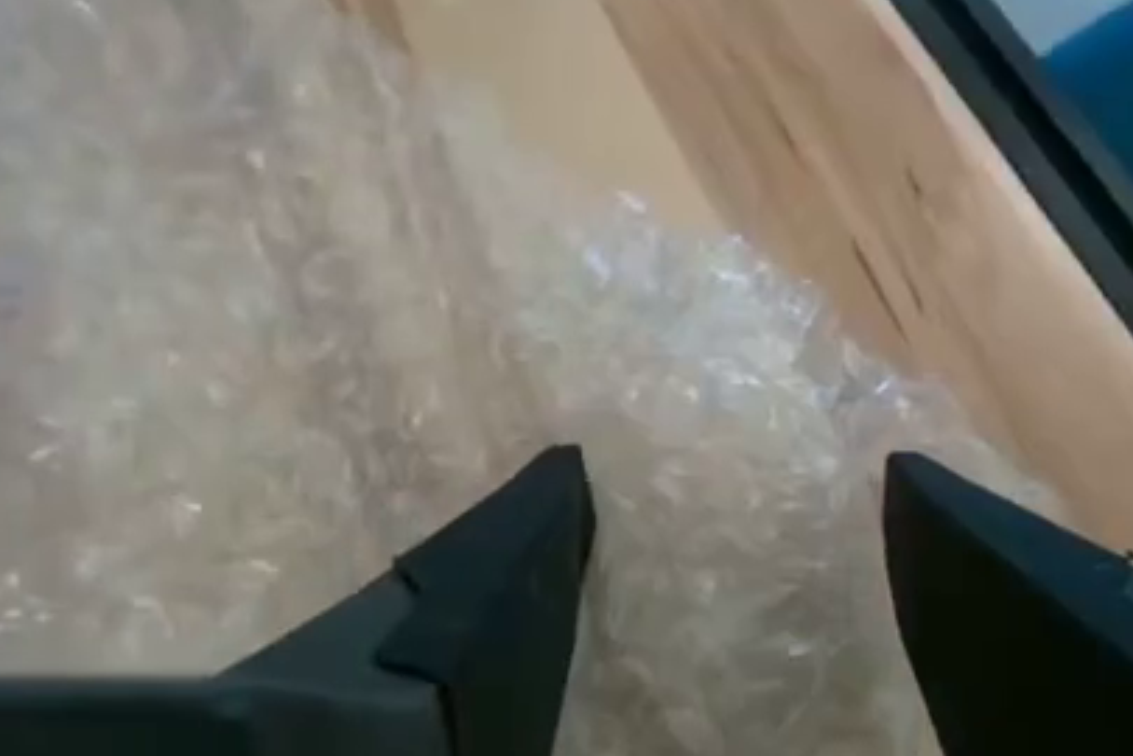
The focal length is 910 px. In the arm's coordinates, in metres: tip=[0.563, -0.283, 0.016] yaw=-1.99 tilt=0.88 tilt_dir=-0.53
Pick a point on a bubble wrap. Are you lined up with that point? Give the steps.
Bubble wrap: pixel (706, 438)
Where the gripper would land if lowered straight down: (728, 521)
Offset right in the image ≈ -0.003 m
Offset up in the image ≈ 0.012 m
Image right, in the arm's axes = (cos(yaw), sin(yaw)) = (cos(-1.99), sin(-1.99)) = (-0.407, -0.913)
Image up, in the arm's axes = (-sin(yaw), cos(yaw)) = (0.913, -0.407)
Move = offset right × image right + offset up × image up = -0.003 × (-0.407, -0.913) + 0.012 × (0.913, -0.407) = (0.012, -0.002) m
Target = tip + move = (0.563, -0.283) + (0.012, -0.002) = (0.575, -0.285) m
Length of the move = √(0.012² + (-0.002)²) = 0.012 m
Lined up (within 0.02 m)? 0.012 < 0.02, so yes
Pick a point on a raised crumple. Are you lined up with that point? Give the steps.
Raised crumple: pixel (692, 365)
Where the gripper would land if lowered straight down: (728, 521)
Offset right in the image ≈ -0.005 m
Offset up in the image ≈ 0.022 m
Image right, in the arm's axes = (cos(yaw), sin(yaw)) = (cos(-1.99), sin(-1.99)) = (-0.407, -0.913)
Image up, in the arm's axes = (-sin(yaw), cos(yaw)) = (0.913, -0.407)
Move = offset right × image right + offset up × image up = -0.005 × (-0.407, -0.913) + 0.022 × (0.913, -0.407) = (0.022, -0.004) m
Target = tip + move = (0.563, -0.283) + (0.022, -0.004) = (0.585, -0.287) m
Length of the move = √(0.022² + (-0.004)²) = 0.022 m
Lined up (within 0.02 m)? 0.022 ≥ 0.02, so no
